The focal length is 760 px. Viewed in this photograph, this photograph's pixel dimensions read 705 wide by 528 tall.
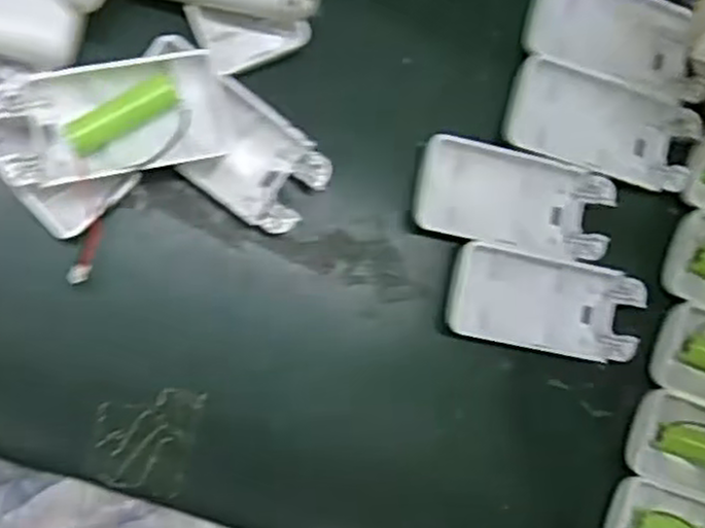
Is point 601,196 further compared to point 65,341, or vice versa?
point 601,196

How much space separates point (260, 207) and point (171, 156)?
1.86 inches

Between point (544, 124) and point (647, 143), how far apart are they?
0.178 ft

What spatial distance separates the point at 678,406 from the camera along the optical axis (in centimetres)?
39.5

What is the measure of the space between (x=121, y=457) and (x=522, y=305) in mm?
205

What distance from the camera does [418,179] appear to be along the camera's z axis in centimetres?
37.3

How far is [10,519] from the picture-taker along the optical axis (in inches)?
12.97

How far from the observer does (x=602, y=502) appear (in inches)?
15.40

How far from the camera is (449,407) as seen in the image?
0.38m

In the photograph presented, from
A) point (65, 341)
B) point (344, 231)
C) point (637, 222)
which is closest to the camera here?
point (65, 341)

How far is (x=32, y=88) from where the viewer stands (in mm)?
309

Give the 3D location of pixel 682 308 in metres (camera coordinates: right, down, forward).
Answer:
(0.160, 0.023, 0.394)

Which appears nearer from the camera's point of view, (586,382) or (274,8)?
(274,8)

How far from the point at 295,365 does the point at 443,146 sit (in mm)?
123

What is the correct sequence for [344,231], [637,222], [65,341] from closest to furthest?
1. [65,341]
2. [344,231]
3. [637,222]

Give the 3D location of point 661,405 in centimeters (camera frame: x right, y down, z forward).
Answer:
(15.0, 7.1, 39.1)

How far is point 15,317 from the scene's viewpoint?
0.33 meters

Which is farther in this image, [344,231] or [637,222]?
[637,222]

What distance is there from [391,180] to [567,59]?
99 millimetres

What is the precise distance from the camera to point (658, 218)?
407 mm

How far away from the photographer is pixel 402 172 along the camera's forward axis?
38.2cm

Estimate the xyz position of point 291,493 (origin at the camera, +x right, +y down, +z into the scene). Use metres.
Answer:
(-0.029, 0.109, 0.352)

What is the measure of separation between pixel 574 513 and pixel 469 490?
0.190 ft
